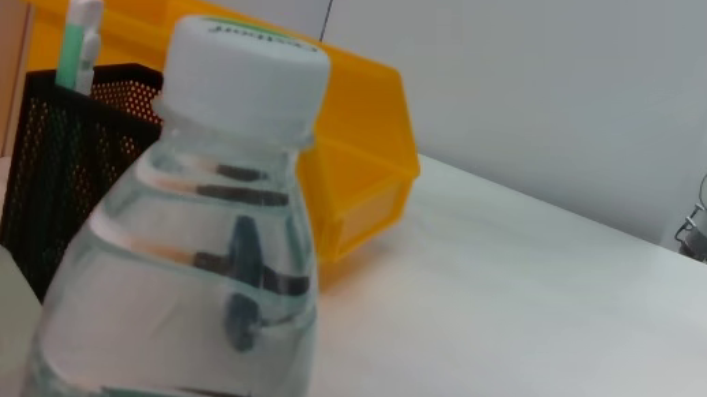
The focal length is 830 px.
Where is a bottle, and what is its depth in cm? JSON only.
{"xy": [171, 354], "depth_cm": 15.7}
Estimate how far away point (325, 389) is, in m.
0.388
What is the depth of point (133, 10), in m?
0.541
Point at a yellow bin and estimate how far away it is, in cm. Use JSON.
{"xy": [359, 171], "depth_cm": 54.0}
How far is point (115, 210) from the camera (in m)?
0.162
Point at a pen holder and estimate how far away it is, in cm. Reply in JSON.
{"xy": [77, 142], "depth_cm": 33.9}
